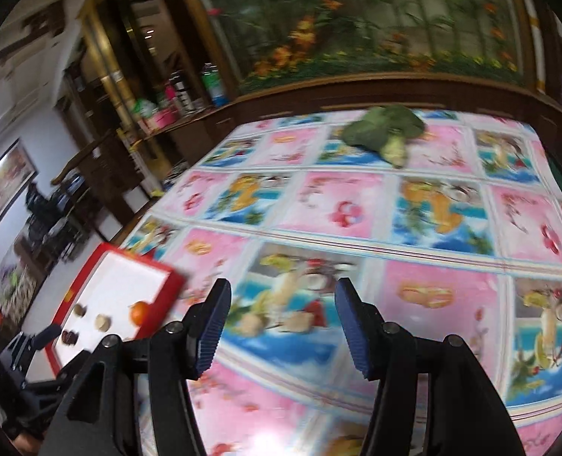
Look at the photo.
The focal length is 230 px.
Let me know the depth of the tray @ (161, 297). Reply in plain English.
Answer:
9.3 inches or so.
As seen in the photo, which lies farther from the camera: the spot at (143, 63) or the fruit-print tablecloth @ (359, 211)? Reply in plain English.
Answer:
The farther one is the spot at (143, 63).
i need the depth for the green leafy vegetable @ (385, 129)
Reply in plain English.
Answer:
It's about 11.4 inches away.
Distance from camera to the spot at (231, 42) minus distance to the spot at (445, 369): what is it? Reply in plain English.
Answer:
by 40.0 inches
which is nearer, the spot at (473, 227) or the spot at (191, 221)
Reply in plain English.
Answer:
It's the spot at (473, 227).
is the spot at (228, 98) closer than 80 inches to the camera
Yes or no?
Answer:
yes
